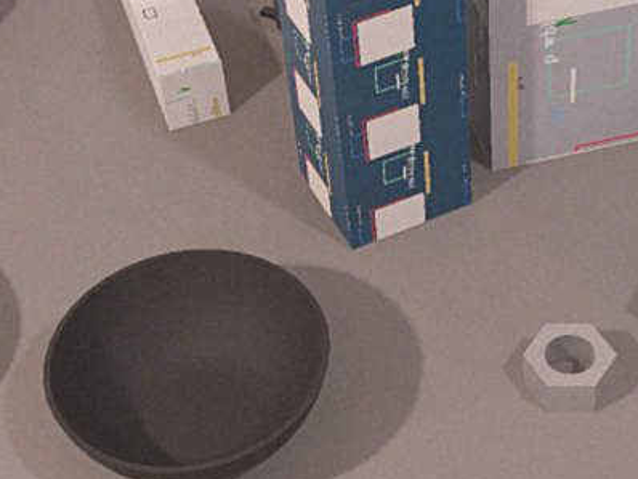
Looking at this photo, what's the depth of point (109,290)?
Approx. 79.0 centimeters
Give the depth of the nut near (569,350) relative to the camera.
Approx. 78.4 centimeters
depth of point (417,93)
Approx. 80.0 centimeters
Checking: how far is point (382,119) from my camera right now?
Approx. 80.1 centimeters
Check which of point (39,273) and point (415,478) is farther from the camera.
Point (39,273)
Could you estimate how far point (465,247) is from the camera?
Approx. 85.1 centimeters
